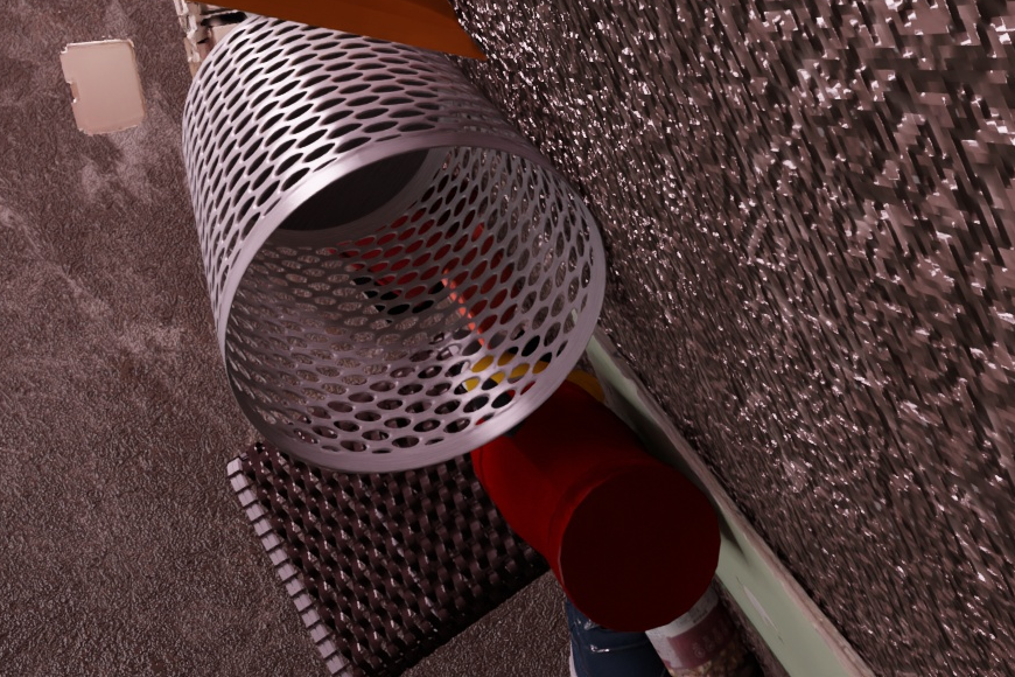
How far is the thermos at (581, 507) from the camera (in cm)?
56.4
